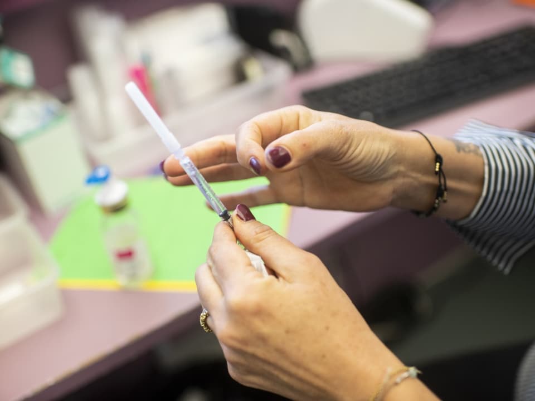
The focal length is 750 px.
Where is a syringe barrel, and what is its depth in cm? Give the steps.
Position in the image: (203, 186)
Endpoints: (182, 157), (224, 219)
Span in the image = sqrt((224 - 182)^2 + (219 - 157)^2) = 75 px
True span ≈ 4.7 cm
Distance from the camera = focal length * true span / span in the image = 750 * 4.7 / 75 = 47.0 cm
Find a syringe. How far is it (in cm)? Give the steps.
Position in the image: (186, 164)
Endpoints: (127, 83), (266, 274)
Span in the image = sqrt((266 - 127)^2 + (274 - 83)^2) = 236 px
True span ≈ 14.8 cm
Distance from the camera = focal length * true span / span in the image = 750 * 14.8 / 236 = 47.0 cm
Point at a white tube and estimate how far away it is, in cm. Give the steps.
Position in the image: (154, 120)
Endpoints: (127, 83), (182, 158)
Span in the image = sqrt((182 - 127)^2 + (158 - 83)^2) = 93 px
True span ≈ 5.9 cm
Distance from the camera = focal length * true span / span in the image = 750 * 5.9 / 93 = 47.6 cm
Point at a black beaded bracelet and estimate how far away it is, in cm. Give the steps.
Position in the image: (441, 182)
Endpoints: (422, 132), (435, 211)
Span in the image = sqrt((435 - 422)^2 + (211 - 132)^2) = 80 px
True span ≈ 6.0 cm
Distance from the camera = focal length * true span / span in the image = 750 * 6.0 / 80 = 56.2 cm
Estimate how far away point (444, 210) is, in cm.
56.7
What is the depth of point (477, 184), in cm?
56.6
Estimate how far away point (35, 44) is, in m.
0.744
